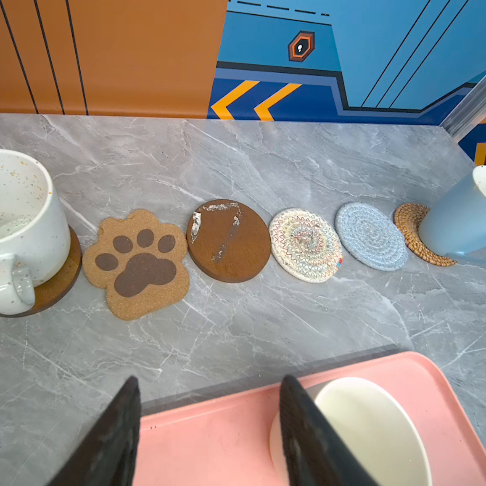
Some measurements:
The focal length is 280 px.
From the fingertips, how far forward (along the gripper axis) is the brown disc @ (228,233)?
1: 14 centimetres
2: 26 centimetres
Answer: 2
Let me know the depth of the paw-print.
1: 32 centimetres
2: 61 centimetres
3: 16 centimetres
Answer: 1
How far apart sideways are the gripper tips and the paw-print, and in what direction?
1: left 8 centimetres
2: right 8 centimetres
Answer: 1
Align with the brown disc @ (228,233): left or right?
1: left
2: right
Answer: 2
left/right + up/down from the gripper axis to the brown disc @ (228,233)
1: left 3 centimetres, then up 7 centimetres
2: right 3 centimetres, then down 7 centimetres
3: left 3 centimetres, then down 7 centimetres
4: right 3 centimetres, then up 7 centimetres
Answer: 2
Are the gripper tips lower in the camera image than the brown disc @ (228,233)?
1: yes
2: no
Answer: 1
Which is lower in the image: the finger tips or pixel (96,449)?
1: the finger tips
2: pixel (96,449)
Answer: 2
